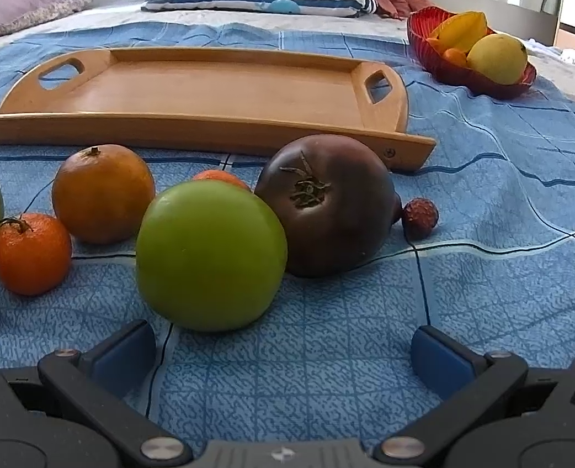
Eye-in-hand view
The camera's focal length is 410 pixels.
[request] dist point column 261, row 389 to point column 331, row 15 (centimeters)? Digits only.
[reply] 113.9
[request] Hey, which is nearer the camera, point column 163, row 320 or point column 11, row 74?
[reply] point column 163, row 320
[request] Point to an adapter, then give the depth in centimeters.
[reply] adapter not visible
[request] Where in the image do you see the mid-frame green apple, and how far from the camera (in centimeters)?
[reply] column 211, row 257, 13.3 cm
